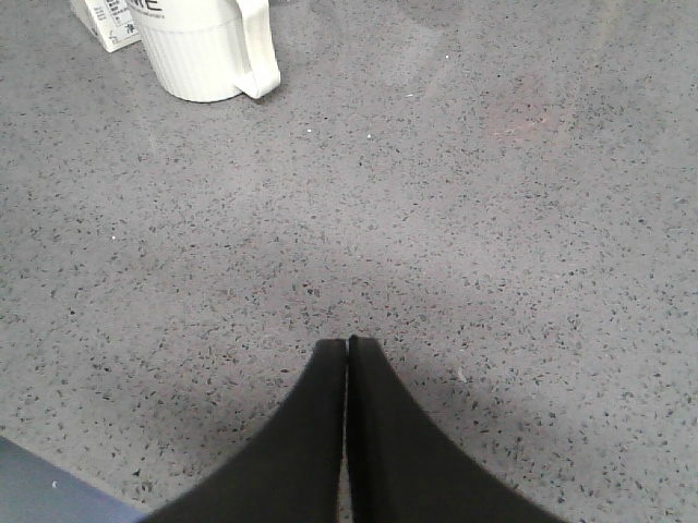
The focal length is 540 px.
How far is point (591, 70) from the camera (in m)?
0.367
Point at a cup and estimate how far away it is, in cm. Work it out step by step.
Position in the image: (209, 48)
Endpoints: (146, 51), (273, 51)
Size in the image = 273 - 146 = 127 px
Actual size ~ 8.1 cm
Distance from the camera = focal length * actual size / size in the image = 540 * 8.1 / 127 = 34.4 cm
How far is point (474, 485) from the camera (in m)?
0.061
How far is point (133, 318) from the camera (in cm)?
27.0
